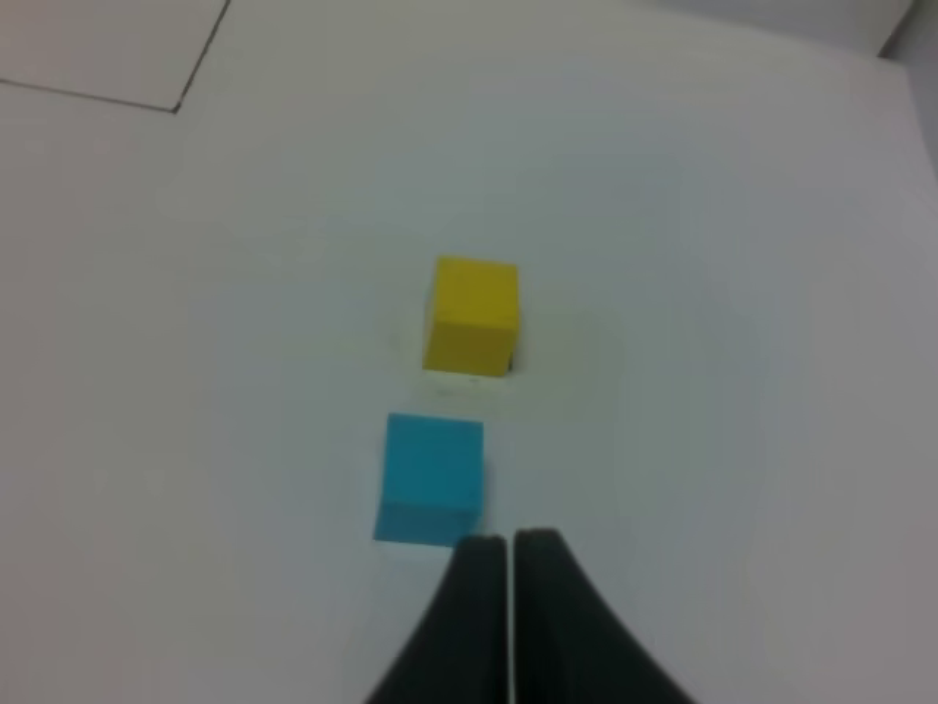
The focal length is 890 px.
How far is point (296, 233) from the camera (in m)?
0.472
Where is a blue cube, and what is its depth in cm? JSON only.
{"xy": [431, 492], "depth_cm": 35.3}
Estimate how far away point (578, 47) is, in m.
0.624
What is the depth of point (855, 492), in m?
0.439
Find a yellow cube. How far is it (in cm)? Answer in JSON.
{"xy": [474, 319], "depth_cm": 40.6}
